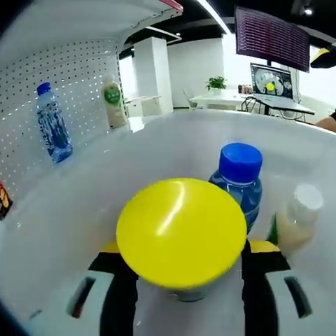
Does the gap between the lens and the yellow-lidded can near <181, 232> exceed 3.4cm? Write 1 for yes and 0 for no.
1
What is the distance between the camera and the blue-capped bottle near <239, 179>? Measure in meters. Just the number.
0.112
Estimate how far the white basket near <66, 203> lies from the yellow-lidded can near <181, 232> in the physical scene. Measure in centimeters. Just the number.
19.2
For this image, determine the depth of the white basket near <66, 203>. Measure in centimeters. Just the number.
17.4
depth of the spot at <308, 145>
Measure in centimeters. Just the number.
11.8
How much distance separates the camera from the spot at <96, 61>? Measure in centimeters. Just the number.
38.1
